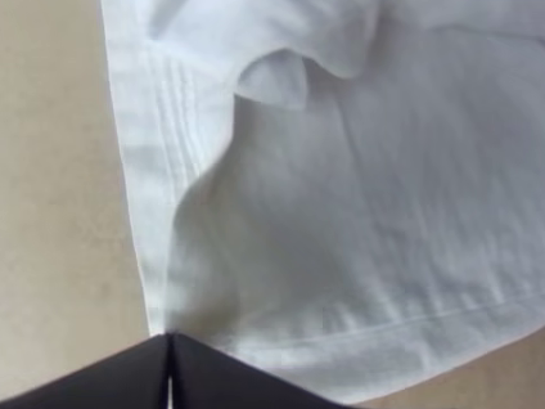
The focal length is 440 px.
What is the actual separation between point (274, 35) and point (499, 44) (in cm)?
13.5

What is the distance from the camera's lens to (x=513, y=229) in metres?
0.176

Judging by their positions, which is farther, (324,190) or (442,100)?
(442,100)

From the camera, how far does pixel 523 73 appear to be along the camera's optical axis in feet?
0.668

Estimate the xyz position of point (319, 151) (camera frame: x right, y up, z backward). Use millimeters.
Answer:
(17, 19, -157)

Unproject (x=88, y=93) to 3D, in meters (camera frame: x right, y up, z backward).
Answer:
(-0.065, 0.041, -0.146)

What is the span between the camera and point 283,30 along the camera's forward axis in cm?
15.1

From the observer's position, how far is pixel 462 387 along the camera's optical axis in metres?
0.155

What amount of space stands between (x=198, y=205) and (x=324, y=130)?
54mm

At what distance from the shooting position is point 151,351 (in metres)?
0.084

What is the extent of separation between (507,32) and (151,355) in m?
0.235

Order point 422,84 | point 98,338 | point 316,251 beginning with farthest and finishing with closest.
1. point 422,84
2. point 316,251
3. point 98,338

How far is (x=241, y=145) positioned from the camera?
14.8 centimetres

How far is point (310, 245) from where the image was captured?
14.9cm

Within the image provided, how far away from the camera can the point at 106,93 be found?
0.484 ft

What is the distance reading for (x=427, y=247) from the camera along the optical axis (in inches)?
6.40

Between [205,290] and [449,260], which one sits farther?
[449,260]

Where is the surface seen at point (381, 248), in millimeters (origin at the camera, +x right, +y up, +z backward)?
(40, -15, -157)

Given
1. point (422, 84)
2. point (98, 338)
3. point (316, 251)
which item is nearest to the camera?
point (98, 338)

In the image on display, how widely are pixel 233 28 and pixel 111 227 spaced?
81 mm

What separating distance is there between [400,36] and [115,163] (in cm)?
13.2

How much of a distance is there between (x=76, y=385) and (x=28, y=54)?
0.447 feet

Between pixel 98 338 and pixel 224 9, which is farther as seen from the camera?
pixel 224 9
